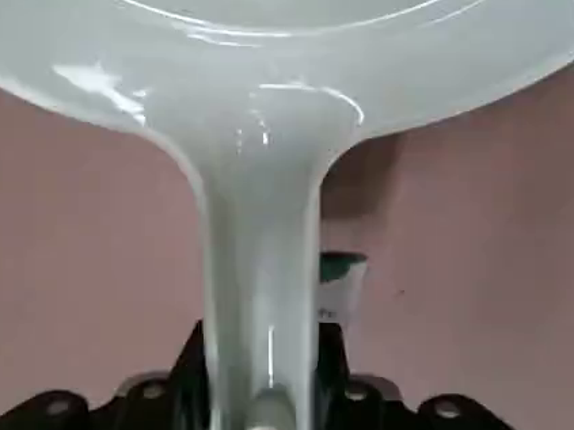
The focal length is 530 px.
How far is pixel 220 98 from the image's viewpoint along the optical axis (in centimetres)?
15.1

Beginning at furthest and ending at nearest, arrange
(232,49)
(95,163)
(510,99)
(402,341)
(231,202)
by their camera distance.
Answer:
(402,341) → (95,163) → (510,99) → (232,49) → (231,202)

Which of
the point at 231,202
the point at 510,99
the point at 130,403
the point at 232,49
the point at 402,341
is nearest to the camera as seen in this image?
the point at 130,403

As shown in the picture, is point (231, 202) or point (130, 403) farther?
point (231, 202)

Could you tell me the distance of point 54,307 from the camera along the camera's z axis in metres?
0.26

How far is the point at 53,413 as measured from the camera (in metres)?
0.10

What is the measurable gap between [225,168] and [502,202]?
0.399ft

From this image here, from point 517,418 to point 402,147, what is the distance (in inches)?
6.56

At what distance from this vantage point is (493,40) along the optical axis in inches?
5.36

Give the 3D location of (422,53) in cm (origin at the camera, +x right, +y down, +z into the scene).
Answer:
(3.9, -4.6, 14.6)

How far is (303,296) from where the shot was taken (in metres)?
0.14

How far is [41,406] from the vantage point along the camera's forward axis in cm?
10.5

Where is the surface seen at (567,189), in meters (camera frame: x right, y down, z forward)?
(0.109, -0.010, 0.200)

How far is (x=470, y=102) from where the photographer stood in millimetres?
124

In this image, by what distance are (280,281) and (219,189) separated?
0.095 feet

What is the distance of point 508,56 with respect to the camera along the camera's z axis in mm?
129

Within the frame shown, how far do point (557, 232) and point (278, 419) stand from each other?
5.52 inches

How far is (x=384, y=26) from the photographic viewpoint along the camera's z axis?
0.519 feet

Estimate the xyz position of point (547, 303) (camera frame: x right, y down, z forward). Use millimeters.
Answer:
(114, 39, 231)

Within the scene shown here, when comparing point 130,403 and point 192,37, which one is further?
point 192,37

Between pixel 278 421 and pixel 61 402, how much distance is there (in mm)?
55

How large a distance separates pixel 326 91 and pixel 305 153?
0.89 inches

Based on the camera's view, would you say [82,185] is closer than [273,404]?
No
